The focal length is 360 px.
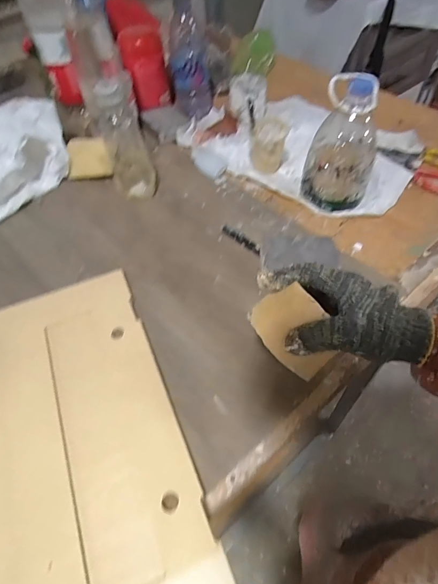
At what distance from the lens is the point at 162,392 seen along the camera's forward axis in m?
0.37

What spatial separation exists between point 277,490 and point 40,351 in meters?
0.88

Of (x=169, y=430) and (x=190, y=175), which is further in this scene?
(x=190, y=175)

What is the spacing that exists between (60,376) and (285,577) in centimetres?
91.7

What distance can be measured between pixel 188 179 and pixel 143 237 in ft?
0.52

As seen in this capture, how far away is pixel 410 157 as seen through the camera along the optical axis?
1.988 ft

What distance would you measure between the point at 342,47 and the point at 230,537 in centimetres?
154.0

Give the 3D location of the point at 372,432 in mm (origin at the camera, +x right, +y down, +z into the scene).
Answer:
(490, 450, 1110)

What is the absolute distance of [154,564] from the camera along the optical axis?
11.12 inches

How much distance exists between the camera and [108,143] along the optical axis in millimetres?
531

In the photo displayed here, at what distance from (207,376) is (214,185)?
1.146 ft

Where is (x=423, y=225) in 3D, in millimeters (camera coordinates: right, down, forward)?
(306, -99, 526)

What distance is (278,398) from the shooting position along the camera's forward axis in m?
0.37

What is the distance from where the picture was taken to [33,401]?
0.37 m

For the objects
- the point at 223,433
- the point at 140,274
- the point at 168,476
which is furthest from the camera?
the point at 140,274

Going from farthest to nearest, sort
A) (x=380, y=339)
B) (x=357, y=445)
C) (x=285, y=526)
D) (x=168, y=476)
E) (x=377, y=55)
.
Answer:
(x=377, y=55) > (x=357, y=445) > (x=285, y=526) > (x=168, y=476) > (x=380, y=339)

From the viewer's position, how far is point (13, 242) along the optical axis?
0.54m

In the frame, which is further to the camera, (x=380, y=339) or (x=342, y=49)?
(x=342, y=49)

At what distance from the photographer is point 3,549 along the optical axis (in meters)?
0.29

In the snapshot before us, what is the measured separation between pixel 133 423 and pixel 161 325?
0.12 meters

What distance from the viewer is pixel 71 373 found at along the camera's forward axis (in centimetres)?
39.4

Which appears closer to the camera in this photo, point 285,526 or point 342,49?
point 285,526

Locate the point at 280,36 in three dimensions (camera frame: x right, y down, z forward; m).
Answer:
(0.214, -0.883, 1.255)
